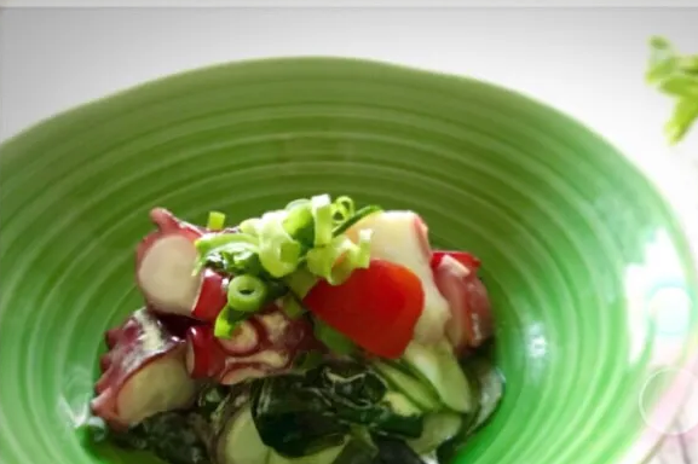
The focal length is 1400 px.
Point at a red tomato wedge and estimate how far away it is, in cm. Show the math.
Pixel: (371, 307)
Opposite edges: (301, 301), (422, 311)
Apparent size = sqrt((422 - 301)^2 + (311 - 301)^2) = 121 px
Real size ≈ 3.4 cm
Depth = focal length * real size / apparent size = 1400 * 3.4 / 121 = 39.3 cm
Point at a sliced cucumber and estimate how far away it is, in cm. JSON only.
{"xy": [243, 456], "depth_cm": 38.8}
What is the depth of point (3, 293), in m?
0.40
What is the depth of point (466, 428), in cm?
40.5
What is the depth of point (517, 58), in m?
0.54
